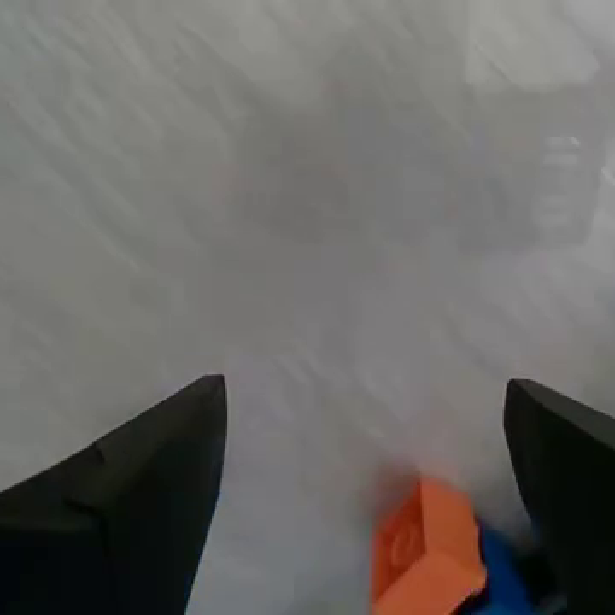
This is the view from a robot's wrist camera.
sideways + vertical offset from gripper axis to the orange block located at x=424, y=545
right 0.019 meters and down 0.063 meters

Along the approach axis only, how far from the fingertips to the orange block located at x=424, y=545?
0.027 meters

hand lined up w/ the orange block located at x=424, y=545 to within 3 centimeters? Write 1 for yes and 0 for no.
0

